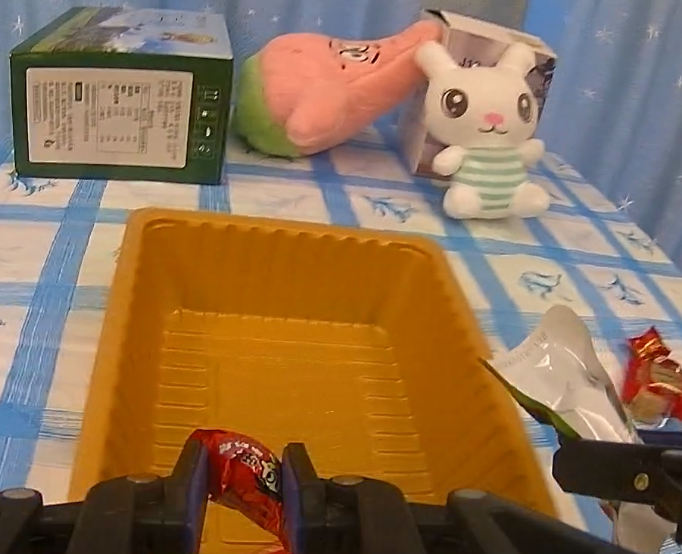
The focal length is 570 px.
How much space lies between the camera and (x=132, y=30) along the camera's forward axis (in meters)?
0.509

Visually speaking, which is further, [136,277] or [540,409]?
[136,277]

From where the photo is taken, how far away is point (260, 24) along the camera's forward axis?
78.4cm

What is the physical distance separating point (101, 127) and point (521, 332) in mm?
406

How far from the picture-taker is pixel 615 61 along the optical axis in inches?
30.82

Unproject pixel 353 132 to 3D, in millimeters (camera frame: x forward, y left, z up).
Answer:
(615, -16, 161)

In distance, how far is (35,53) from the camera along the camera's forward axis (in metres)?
0.414

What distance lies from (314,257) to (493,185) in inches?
10.27

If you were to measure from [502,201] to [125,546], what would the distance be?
1.796 ft

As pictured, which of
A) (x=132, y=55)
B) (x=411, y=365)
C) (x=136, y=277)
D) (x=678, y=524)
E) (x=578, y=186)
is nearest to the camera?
(x=678, y=524)

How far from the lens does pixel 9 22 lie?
764mm

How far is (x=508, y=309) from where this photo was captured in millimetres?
469

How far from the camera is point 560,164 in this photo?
0.836 meters

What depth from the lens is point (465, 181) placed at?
0.559 m

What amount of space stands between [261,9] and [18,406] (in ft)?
2.250

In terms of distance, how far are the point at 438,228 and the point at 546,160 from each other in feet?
1.240

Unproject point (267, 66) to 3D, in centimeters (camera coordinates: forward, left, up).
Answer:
(57.6, 7.3, 22.7)

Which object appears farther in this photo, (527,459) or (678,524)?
(527,459)

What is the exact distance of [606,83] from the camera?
31.71 inches

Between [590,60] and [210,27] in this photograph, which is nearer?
[210,27]

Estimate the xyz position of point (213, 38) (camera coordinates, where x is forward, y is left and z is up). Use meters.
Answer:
(0.526, 0.121, 0.244)

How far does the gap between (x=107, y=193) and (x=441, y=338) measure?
32.3cm

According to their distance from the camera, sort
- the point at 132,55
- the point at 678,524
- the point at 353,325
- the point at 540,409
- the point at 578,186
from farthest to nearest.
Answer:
the point at 578,186 → the point at 132,55 → the point at 353,325 → the point at 540,409 → the point at 678,524
